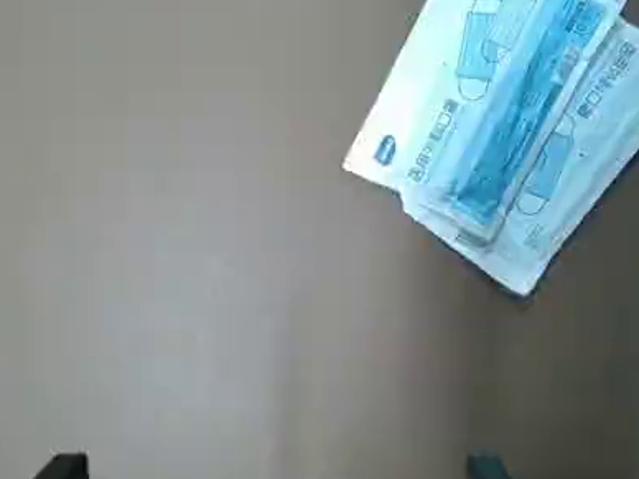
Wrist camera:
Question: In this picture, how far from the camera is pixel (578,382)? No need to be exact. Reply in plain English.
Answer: 60 cm, roughly.

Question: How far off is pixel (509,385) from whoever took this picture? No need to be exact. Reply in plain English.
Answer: 60 cm, roughly.

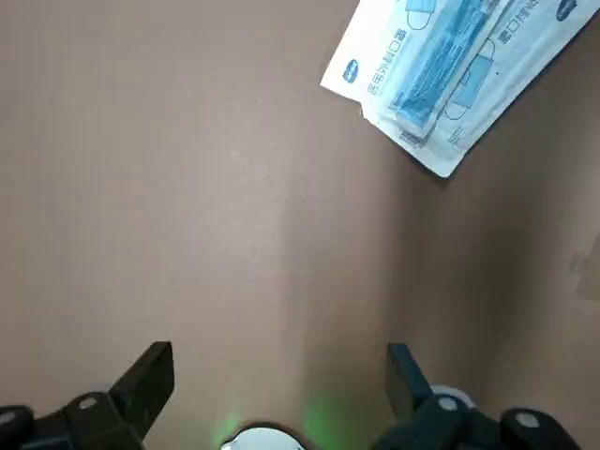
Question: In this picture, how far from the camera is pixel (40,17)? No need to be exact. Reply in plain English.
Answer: 47 cm, roughly.

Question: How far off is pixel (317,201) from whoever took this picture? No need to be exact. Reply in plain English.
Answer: 52 cm, roughly.

